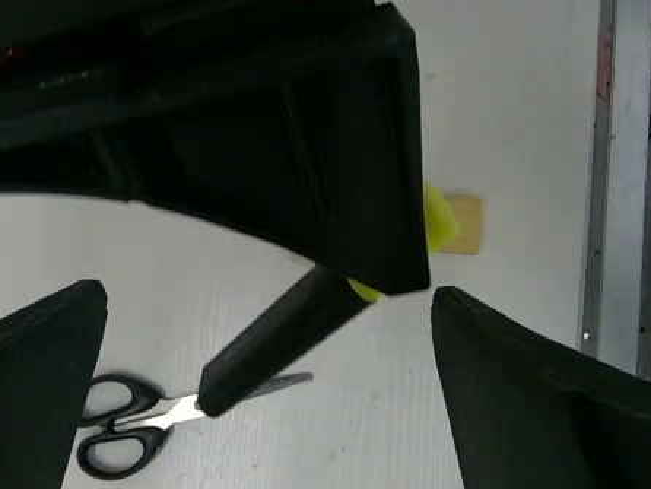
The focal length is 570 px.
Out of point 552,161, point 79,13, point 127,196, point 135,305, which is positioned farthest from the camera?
point 135,305

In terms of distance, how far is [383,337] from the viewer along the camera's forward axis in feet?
1.10

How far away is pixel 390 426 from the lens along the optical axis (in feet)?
1.09

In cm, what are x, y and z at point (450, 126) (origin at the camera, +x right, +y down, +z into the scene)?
(7.3, -7.0, 34.2)

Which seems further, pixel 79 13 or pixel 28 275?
pixel 28 275

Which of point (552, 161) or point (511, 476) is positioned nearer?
point (511, 476)

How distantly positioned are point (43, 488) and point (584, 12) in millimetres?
357

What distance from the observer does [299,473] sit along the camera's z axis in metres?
0.34

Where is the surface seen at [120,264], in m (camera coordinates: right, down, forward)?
(-0.134, 0.013, 0.365)

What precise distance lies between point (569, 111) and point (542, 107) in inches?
0.60

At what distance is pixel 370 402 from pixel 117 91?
27.3cm

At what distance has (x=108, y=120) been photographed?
99mm

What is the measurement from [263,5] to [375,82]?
27mm

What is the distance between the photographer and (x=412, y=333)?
335mm

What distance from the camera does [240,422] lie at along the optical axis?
34.4 centimetres

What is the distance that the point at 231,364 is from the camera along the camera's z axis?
184 millimetres

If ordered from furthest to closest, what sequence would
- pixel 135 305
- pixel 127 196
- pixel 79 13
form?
1. pixel 135 305
2. pixel 127 196
3. pixel 79 13

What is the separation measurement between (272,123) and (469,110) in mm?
248

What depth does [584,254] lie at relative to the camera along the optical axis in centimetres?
32.6

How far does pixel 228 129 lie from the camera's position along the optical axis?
0.386ft

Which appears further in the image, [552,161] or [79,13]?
[552,161]

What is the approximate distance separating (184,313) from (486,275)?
183mm

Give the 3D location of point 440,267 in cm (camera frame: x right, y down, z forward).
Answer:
(6.6, 1.3, 33.5)
